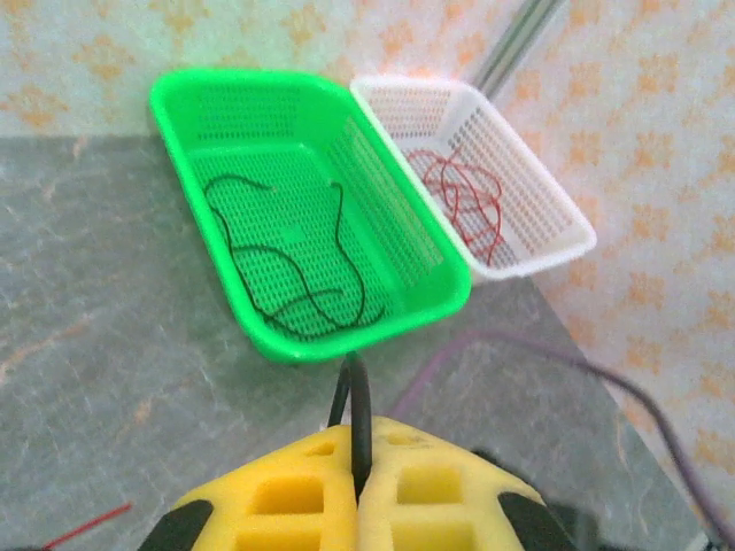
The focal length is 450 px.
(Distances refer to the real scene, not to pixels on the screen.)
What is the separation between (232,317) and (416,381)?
0.704ft

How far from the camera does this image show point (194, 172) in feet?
1.803

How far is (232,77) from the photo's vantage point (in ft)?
1.751

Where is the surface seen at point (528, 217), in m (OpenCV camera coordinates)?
(0.258, -0.091, 0.697)

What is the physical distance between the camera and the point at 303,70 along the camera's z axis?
593mm

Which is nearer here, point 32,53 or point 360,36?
point 32,53

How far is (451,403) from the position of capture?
20.23 inches

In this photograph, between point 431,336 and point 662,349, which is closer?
point 431,336

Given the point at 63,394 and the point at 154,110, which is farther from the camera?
the point at 154,110

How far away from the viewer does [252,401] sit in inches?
16.92

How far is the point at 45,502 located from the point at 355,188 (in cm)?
45.7

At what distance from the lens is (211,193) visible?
0.542 metres

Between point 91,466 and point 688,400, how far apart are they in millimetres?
695

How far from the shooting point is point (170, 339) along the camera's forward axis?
1.420 ft

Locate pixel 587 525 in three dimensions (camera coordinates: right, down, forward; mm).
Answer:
(86, 95, 171)

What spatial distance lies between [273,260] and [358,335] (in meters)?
0.174

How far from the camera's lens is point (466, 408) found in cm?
51.7

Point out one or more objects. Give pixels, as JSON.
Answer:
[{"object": "black cable", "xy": [360, 425]}]
